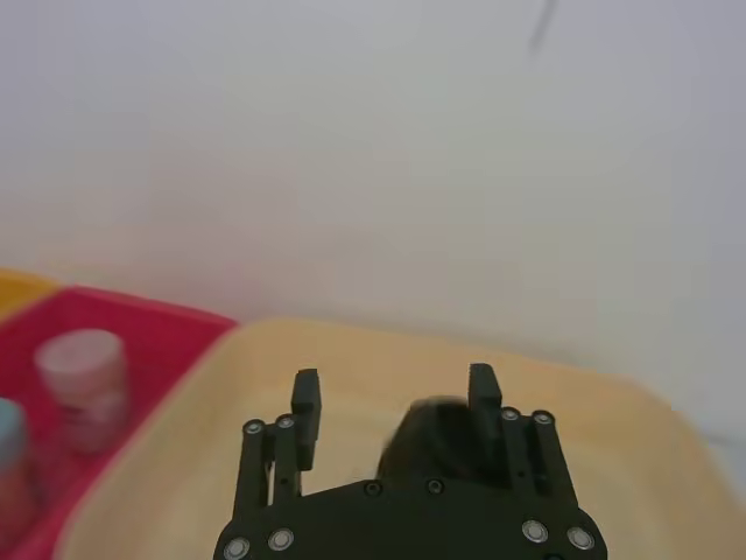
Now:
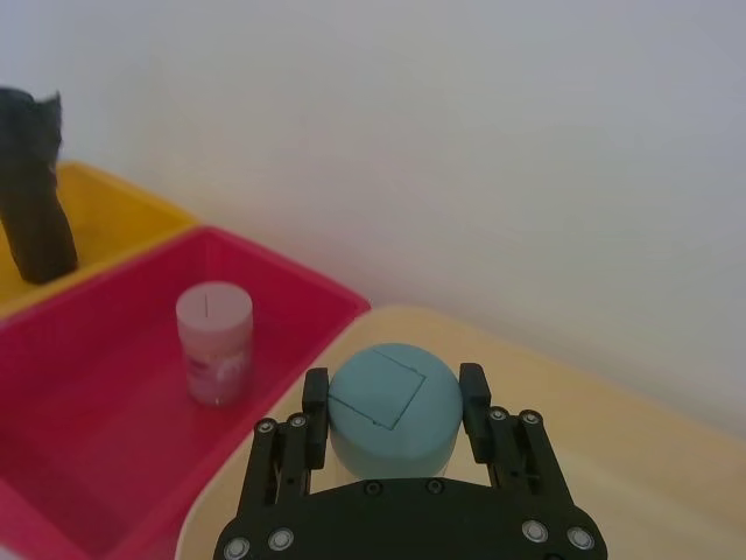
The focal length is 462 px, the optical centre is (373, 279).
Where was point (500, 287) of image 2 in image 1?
[355, 287]
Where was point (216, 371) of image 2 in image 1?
[93, 412]
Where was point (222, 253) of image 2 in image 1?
[87, 308]
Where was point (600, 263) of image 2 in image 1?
[427, 248]
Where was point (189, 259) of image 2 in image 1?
[53, 320]
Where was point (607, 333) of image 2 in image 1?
[448, 306]
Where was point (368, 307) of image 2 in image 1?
[237, 326]
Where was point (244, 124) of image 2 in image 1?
[91, 184]
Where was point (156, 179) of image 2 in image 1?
[6, 253]
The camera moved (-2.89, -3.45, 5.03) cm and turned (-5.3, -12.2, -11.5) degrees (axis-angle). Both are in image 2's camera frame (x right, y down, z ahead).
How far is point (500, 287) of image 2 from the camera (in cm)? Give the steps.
In image 1: (355, 287)
Lens distortion: small
Corrected for the turn = (355, 287) rotated by (5.3, 12.2, 11.5) degrees = (457, 250)
Shift in x = 457 - 500 = -43 px
Pixels from centre = 457 - 373 = 84 px
Depth = (focal length * move right - pixels from centre * move ahead) / shift = (462 * (-2.89) - 84 * 5.03) / (-43) = (-1335.18 - 422.52) / (-43) = -1757.7 / (-43) = 40.9 cm
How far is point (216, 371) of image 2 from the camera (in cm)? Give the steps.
In image 1: (93, 412)
Lens distortion: small
Corrected for the turn = (93, 412) rotated by (5.3, 12.2, 11.5) degrees = (203, 314)
Shift in y = 314 - 371 = -57 px
Pixels from centre = 314 - 279 = 35 px
Depth = (focal length * move down - pixels from centre * move ahead) / shift = (462 * (-3.45) - 35 * 5.03) / (-57) = (-1593.9 - 176.05) / (-57) = -1769.95 / (-57) = 31.1 cm
